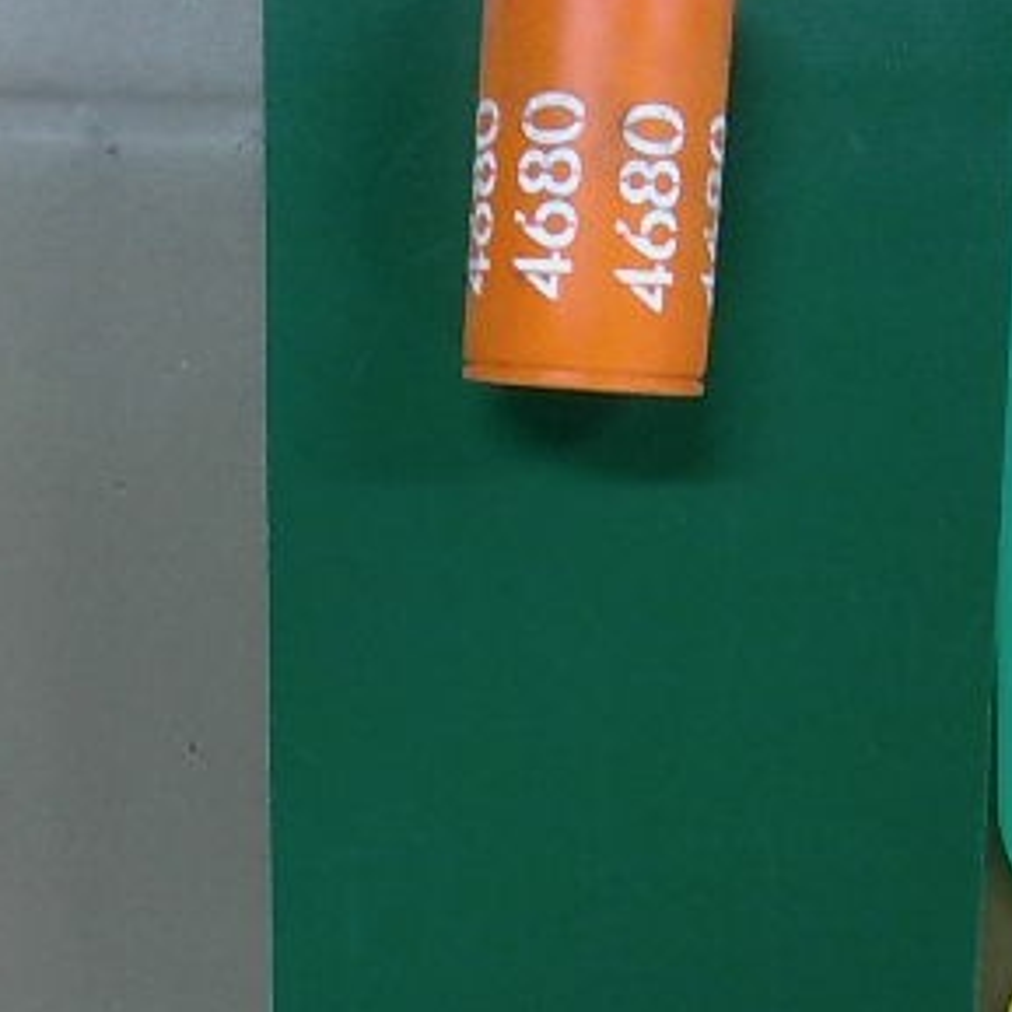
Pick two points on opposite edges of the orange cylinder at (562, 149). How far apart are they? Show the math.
True span ≈ 4.6 cm
Edge pixels: (474, 143), (722, 160)
Span in pixels = √((722 - 474)² + (160 - 143)²) = 249 px
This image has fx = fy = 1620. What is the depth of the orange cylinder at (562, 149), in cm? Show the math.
Distance from the camera = focal length · true span / span in pixels = 1620 · 4.6 / 249 = 29.9 cm
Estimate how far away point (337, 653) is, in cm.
32.8
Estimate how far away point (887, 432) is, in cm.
32.3
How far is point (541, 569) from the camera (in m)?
0.33
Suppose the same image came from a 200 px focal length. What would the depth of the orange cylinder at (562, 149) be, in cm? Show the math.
Distance from the camera = focal length · true span / span in pixels = 200 · 4.6 / 249 = 3.7 cm
